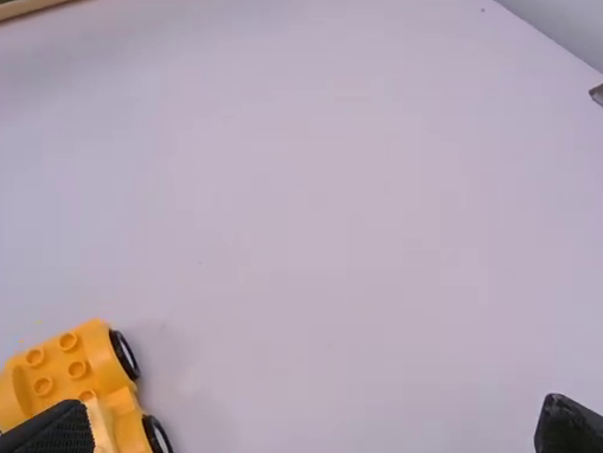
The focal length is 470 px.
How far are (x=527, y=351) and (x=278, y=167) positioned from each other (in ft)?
0.616

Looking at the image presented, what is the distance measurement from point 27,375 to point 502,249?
0.262m

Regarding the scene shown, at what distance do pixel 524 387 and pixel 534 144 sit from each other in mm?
178

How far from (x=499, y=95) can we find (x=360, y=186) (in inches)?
5.64

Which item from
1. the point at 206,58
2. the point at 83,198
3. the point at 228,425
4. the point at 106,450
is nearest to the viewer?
the point at 106,450

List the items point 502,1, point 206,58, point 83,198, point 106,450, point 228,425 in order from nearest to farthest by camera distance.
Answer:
point 106,450
point 228,425
point 83,198
point 206,58
point 502,1

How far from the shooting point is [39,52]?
391mm

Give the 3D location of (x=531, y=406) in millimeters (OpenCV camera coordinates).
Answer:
(115, 90, 224)

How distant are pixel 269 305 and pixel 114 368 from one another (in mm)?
86

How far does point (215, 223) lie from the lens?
29.0 centimetres

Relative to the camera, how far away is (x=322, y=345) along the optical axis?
0.244m

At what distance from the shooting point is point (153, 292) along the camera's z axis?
0.264m

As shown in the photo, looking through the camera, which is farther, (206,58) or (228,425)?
(206,58)

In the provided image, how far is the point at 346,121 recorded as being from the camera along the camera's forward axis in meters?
0.340

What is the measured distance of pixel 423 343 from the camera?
0.800ft

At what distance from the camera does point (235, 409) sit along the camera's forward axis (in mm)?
226

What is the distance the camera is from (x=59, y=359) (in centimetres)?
21.7

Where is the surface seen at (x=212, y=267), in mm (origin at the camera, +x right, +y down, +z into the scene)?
(-52, 24, 272)

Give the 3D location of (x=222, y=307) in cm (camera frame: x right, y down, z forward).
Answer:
(-4.4, 4.5, 25.8)

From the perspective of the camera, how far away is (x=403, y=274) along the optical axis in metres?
0.268

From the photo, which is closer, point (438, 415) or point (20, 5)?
point (438, 415)

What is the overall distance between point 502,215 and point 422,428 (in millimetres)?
145

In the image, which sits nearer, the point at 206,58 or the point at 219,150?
the point at 219,150
